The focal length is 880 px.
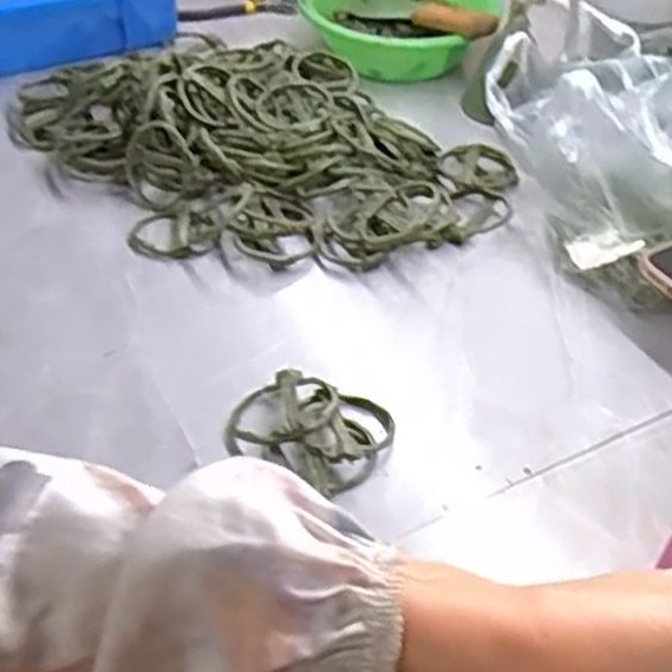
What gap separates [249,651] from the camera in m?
0.265

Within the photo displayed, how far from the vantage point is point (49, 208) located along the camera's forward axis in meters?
0.733

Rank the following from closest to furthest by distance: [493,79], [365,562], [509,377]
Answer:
[365,562] < [509,377] < [493,79]

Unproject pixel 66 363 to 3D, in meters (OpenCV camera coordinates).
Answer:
(-0.182, 0.019, 0.599)

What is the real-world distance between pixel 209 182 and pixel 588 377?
1.141 ft

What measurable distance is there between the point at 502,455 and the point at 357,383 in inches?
4.23

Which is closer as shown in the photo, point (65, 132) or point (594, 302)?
point (594, 302)

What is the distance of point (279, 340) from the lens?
2.047ft

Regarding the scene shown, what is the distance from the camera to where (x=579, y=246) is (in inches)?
26.34

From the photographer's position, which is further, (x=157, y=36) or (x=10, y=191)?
(x=157, y=36)

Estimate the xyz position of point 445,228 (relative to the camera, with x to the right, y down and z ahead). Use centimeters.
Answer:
(8.7, -8.5, 69.3)

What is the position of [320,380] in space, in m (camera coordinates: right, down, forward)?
(-0.010, 0.029, 0.573)

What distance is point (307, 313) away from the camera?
0.643 meters

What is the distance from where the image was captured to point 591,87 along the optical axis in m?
0.583

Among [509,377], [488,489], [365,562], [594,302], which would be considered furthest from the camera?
[594,302]

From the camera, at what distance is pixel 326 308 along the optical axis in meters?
0.643

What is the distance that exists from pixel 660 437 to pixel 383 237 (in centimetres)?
24.9

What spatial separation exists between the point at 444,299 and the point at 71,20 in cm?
50.9

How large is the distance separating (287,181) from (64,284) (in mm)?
194

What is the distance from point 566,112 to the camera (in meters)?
0.648

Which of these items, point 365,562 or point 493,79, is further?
point 493,79

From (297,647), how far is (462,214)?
509mm

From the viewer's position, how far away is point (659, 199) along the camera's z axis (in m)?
0.642
